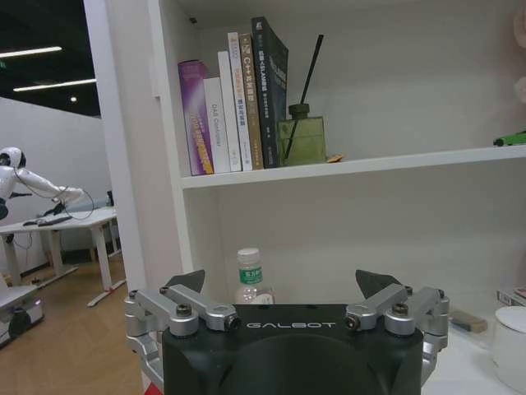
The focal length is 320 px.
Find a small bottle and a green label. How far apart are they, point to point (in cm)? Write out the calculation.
Small bottle: at (252, 292), depth ≈ 57.2 cm
Green label: at (249, 276), depth ≈ 57.2 cm
Gap across the image ≈ 3.0 cm
Depth gap = 57.2 − 57.2 = 0.0 cm
Straight-line distance = √(gap across the image² + depth gap²) = √(3.0² + 0.0²) = 3.0 cm
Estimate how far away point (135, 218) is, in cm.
81.1
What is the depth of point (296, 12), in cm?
69.1
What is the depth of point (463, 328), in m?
0.613
